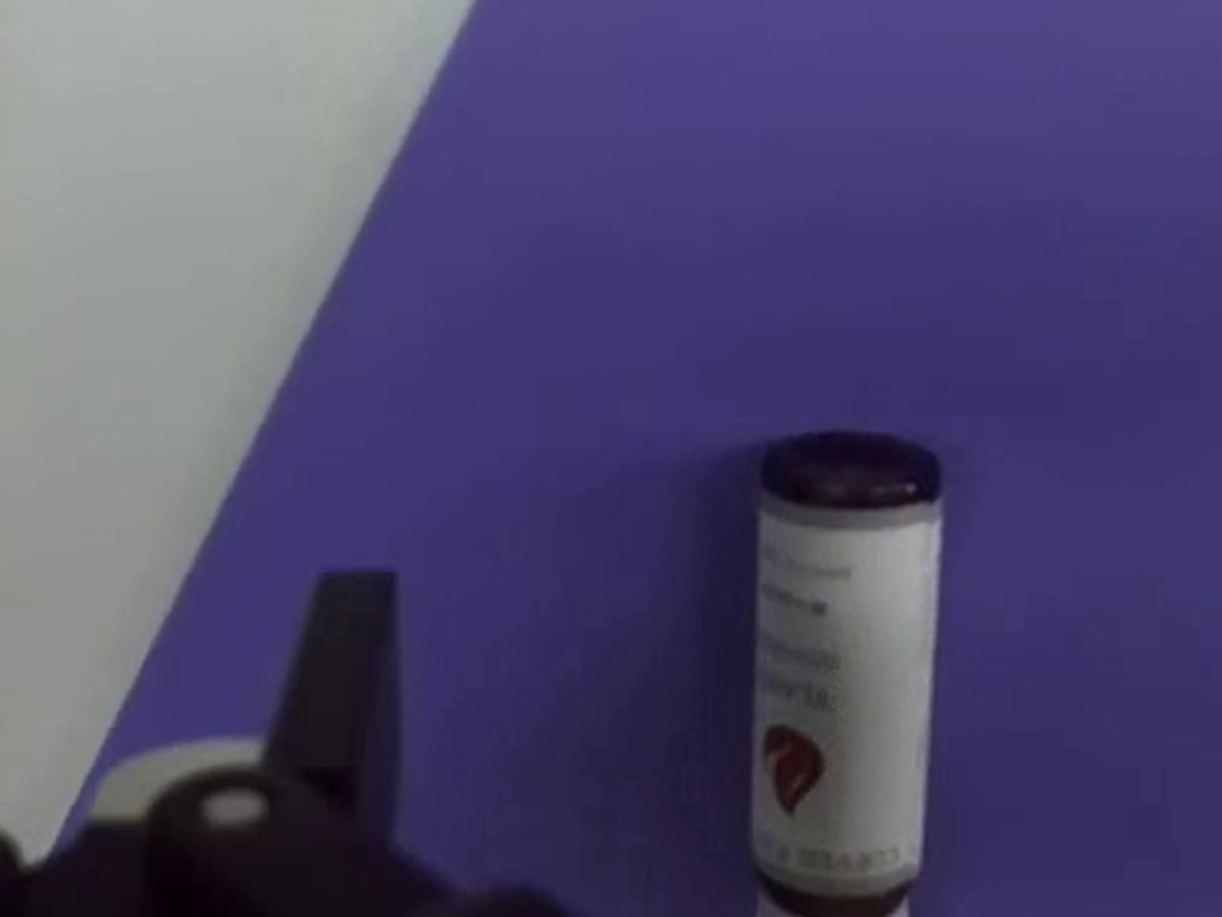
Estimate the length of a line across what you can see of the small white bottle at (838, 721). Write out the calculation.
Actual span ≈ 2.4 cm
Edges: (754, 718), (931, 726)
Span in pixels = sqrt((931 - 754)^2 + (726 - 718)^2) = 177 px
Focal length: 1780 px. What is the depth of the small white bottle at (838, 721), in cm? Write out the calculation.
Depth = focal length * actual span / span in pixels = 1780 * 2.4 / 177 = 24.1 cm
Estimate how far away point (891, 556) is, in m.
0.233
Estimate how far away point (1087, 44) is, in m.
0.232
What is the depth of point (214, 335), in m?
0.255
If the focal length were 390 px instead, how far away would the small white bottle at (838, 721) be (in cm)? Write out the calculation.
Depth = focal length * actual span / span in pixels = 390 * 2.4 / 177 = 5.3 cm
